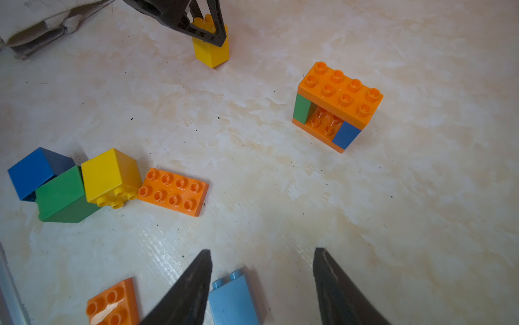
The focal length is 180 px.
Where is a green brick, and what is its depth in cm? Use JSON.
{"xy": [63, 205], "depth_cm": 15.9}
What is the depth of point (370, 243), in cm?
16.6
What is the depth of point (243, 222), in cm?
17.6
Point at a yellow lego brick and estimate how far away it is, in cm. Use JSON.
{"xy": [112, 182], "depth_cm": 16.3}
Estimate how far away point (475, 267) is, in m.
0.156
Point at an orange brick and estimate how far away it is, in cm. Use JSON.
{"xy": [175, 192], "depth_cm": 18.0}
